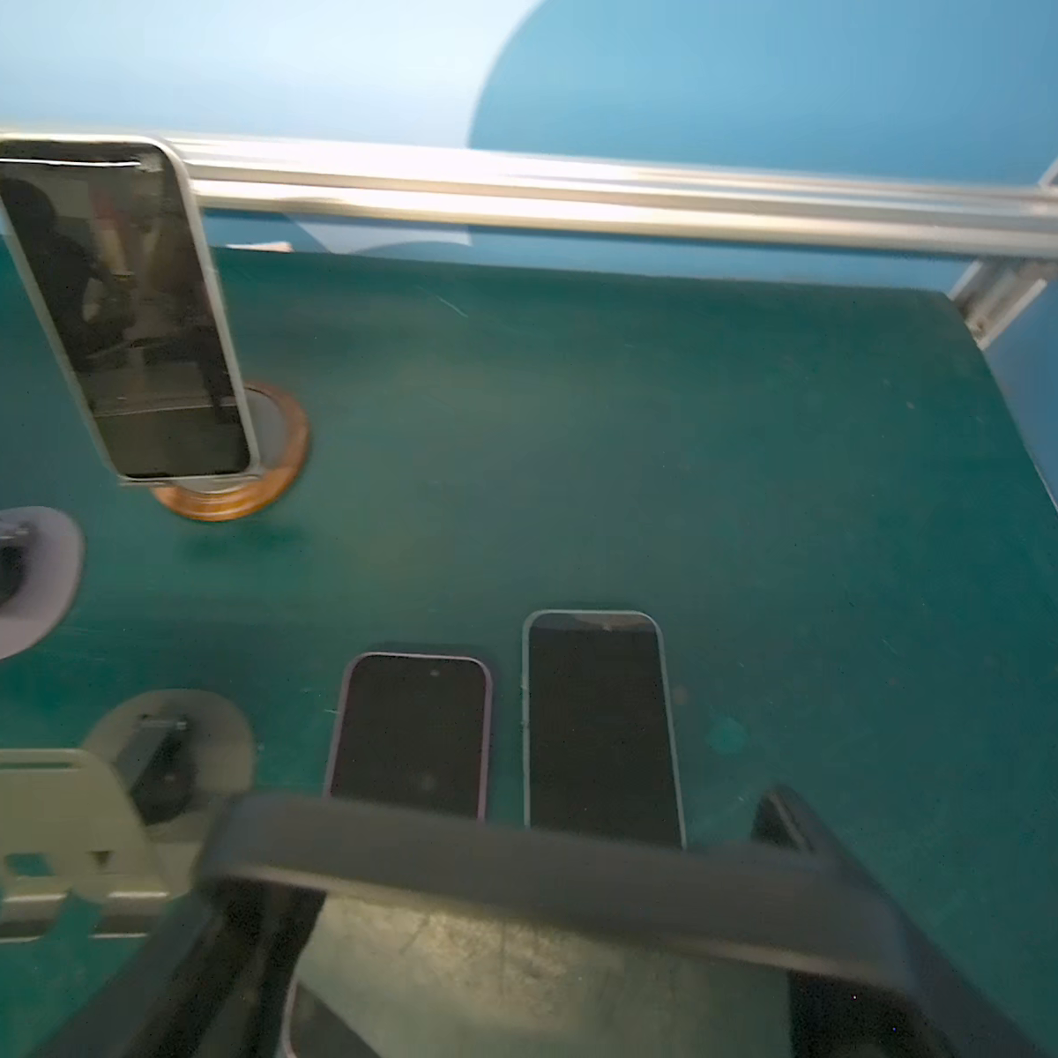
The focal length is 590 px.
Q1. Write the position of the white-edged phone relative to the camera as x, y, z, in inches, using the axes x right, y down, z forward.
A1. (-6.6, -2.7, 9.9)

